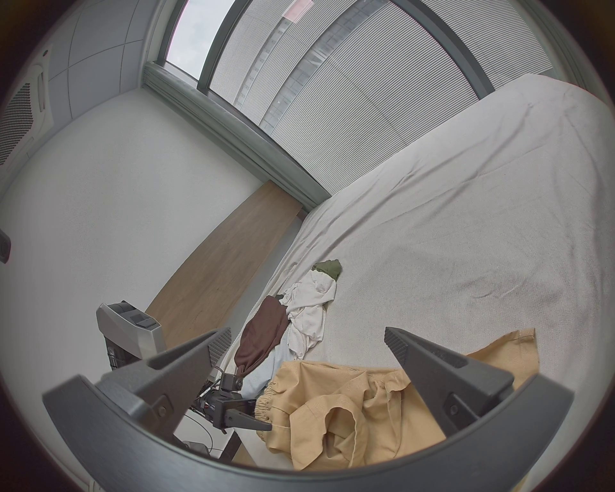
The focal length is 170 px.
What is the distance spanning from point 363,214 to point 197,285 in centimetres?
93.3

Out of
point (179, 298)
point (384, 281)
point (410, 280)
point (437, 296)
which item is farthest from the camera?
point (179, 298)

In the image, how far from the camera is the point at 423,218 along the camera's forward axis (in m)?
0.374

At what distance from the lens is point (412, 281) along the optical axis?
298 mm

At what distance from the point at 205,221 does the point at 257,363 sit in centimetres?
96.1

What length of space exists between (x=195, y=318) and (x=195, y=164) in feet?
3.766

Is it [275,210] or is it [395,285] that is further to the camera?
[275,210]

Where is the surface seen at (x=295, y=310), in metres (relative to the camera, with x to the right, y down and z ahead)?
(-0.035, 0.192, 0.482)

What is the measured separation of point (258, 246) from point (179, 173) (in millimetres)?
842

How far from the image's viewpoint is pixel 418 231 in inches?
14.34

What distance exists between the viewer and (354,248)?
55.2 centimetres

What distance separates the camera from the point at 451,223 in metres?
0.292

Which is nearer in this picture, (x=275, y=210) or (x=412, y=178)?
(x=412, y=178)

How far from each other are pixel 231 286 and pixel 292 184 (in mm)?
924

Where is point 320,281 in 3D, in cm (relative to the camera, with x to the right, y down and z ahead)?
(4.2, 10.5, 50.1)

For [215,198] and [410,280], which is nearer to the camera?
[410,280]

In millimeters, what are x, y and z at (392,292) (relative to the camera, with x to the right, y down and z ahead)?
(181, 98, 322)

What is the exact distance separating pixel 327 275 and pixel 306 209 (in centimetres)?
108.0

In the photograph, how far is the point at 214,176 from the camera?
1.170 meters

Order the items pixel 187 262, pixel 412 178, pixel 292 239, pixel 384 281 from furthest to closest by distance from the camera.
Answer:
pixel 292 239, pixel 187 262, pixel 412 178, pixel 384 281

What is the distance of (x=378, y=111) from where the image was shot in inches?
32.56

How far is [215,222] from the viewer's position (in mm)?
1068

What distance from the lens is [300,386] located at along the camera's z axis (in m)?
0.247
